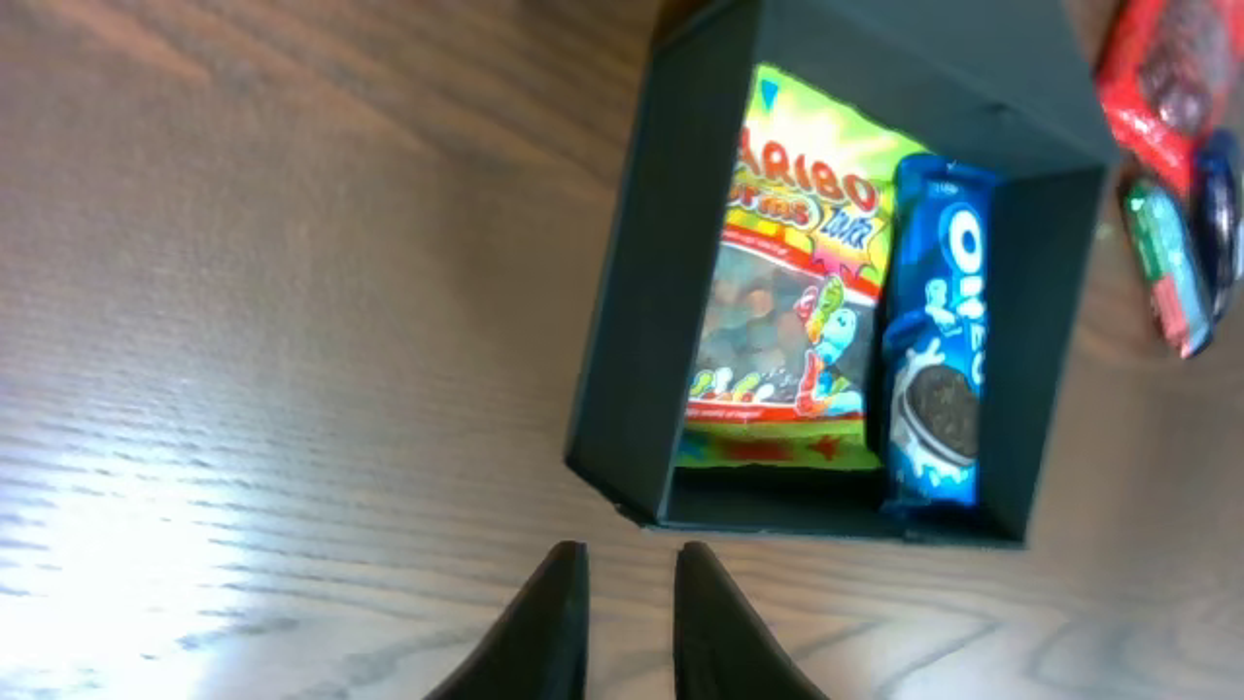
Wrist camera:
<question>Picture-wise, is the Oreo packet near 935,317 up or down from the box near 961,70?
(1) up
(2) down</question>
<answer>2</answer>
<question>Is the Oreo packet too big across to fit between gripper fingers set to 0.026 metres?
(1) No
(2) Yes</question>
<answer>2</answer>
